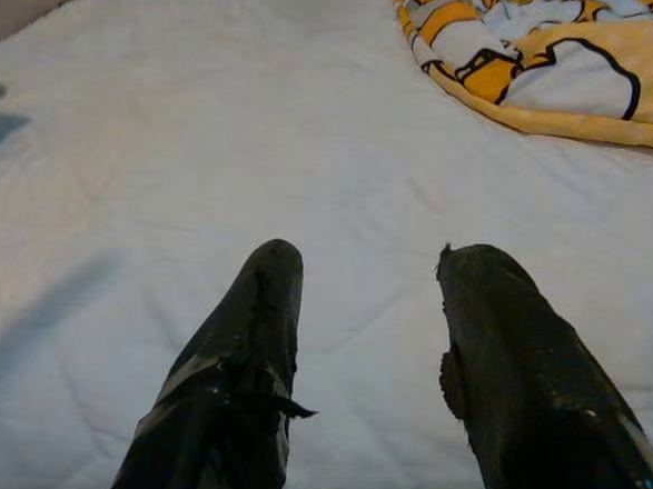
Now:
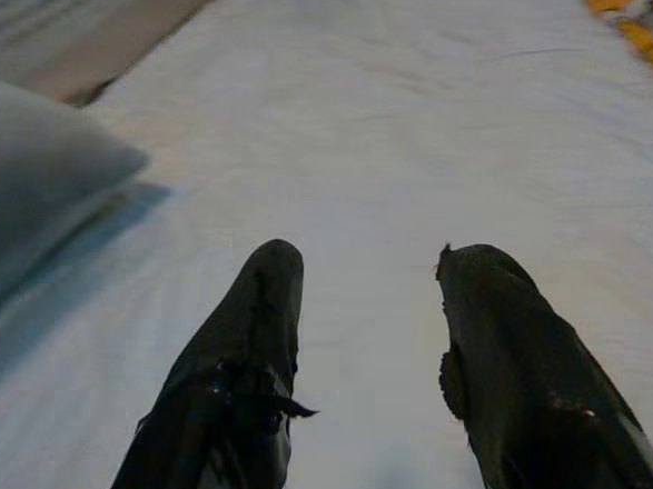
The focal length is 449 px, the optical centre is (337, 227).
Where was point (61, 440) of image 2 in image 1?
out of view
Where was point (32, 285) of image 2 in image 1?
out of view
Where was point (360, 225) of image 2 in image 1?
[164, 133]
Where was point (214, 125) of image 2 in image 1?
[74, 75]
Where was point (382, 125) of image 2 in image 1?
[205, 74]
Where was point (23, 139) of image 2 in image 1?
out of view
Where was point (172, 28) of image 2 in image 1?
[57, 4]
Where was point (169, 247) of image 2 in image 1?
[16, 152]
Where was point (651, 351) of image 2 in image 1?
[310, 184]
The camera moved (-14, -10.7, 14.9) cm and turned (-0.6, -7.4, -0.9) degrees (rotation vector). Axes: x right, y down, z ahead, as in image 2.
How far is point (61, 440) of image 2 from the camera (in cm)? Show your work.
Match in image 1: out of view, so can't triangulate
Depth by eye ~ 25.6 cm
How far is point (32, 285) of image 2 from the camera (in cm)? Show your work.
Match in image 1: out of view, so can't triangulate
Depth by eye ~ 34.9 cm
